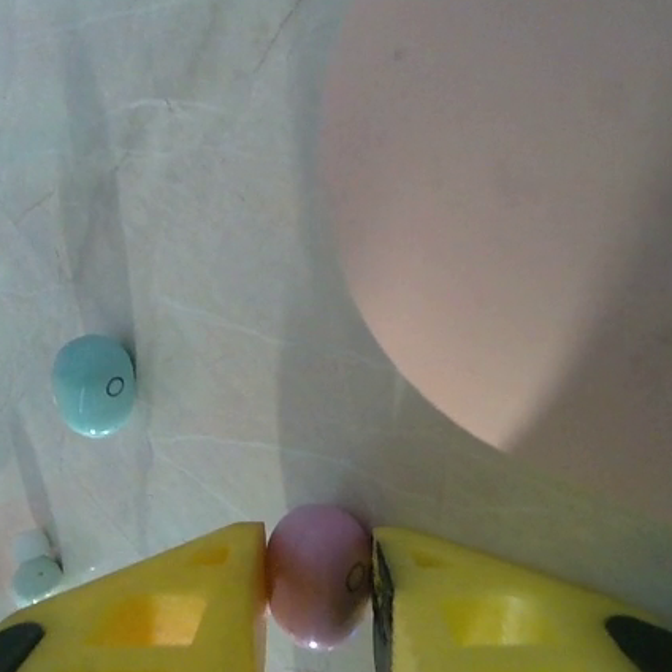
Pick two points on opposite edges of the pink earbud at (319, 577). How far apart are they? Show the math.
Actual size ≈ 1.9 cm
Opposite edges: (319, 504), (319, 647)
Size in the image = 647 − 504 = 143 px
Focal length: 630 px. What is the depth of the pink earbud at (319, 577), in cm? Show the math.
Depth = focal length × actual size / size in the image = 630 × 1.9 / 143 = 8.4 cm
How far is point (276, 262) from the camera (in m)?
0.09
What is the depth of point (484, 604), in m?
0.07
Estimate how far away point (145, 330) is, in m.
0.12
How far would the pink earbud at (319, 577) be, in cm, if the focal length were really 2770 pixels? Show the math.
Depth = focal length × actual size / size in the image = 2770 × 1.9 / 143 = 36.8 cm
